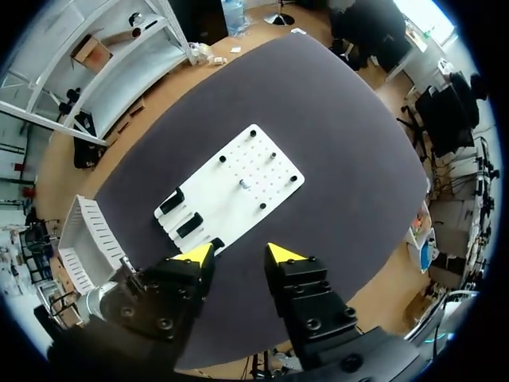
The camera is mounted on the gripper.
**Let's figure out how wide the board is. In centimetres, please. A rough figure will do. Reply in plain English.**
My estimate is 16 centimetres.

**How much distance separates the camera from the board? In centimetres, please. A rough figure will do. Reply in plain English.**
Close to 33 centimetres.

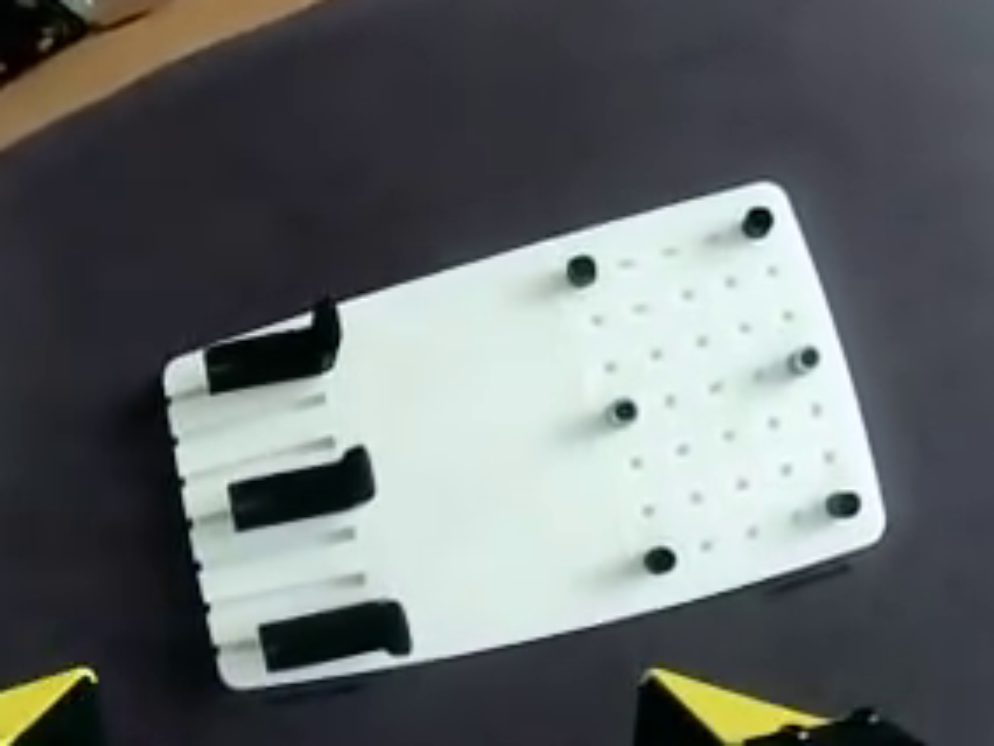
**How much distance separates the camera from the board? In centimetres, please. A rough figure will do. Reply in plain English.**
Close to 28 centimetres.

